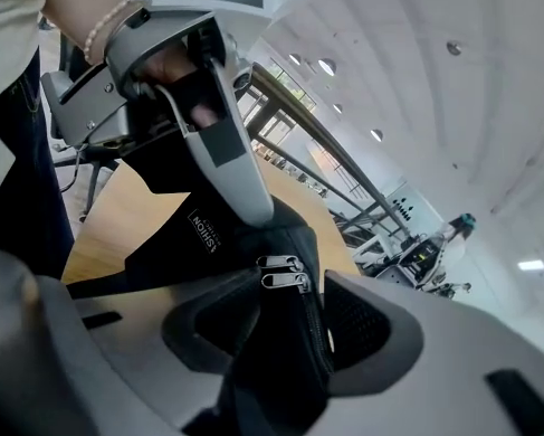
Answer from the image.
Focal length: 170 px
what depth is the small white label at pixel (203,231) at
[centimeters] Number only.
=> 12.9
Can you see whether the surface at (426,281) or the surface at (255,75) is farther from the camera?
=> surface at (426,281)
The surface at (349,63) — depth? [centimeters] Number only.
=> 321.6
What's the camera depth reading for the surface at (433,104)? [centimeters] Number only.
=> 225.7
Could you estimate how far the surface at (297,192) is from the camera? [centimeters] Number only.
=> 69.3
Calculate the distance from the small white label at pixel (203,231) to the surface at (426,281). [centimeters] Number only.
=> 166.5
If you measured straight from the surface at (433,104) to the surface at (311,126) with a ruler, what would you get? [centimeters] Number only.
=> 437.5
